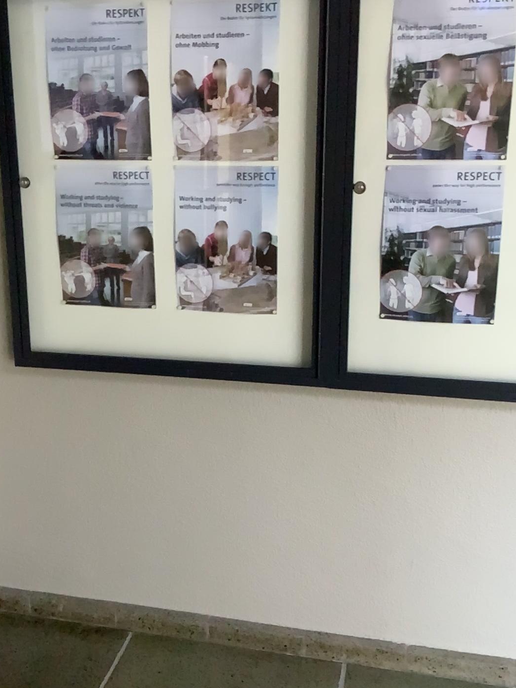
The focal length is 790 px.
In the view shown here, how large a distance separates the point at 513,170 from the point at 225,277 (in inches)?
32.1

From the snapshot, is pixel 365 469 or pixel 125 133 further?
pixel 365 469

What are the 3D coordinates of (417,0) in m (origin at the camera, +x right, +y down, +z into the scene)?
(0.40, -0.86, 1.95)

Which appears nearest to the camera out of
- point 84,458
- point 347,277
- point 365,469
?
point 347,277

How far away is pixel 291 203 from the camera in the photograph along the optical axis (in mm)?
2155

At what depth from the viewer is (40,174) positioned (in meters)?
2.25

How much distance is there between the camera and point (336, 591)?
2450 millimetres

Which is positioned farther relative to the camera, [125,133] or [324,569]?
[324,569]

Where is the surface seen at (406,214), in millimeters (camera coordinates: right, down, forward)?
(393, -343, 2102)

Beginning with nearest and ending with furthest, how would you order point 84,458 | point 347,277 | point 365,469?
point 347,277, point 365,469, point 84,458

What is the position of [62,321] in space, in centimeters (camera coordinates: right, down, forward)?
(-59, -7, 237)

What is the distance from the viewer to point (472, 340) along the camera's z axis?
7.10 feet

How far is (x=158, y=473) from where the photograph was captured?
97.1 inches

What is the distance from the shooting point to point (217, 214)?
2.20 meters

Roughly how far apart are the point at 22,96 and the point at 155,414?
1.01 meters

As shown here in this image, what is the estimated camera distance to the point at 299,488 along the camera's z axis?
239cm

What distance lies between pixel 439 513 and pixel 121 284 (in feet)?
3.70

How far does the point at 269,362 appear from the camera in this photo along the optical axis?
229cm

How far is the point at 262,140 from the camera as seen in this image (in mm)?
2119

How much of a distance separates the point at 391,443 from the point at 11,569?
1345 millimetres

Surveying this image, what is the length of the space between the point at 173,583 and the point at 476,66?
5.81ft

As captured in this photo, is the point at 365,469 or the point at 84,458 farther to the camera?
the point at 84,458

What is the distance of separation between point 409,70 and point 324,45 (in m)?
0.23
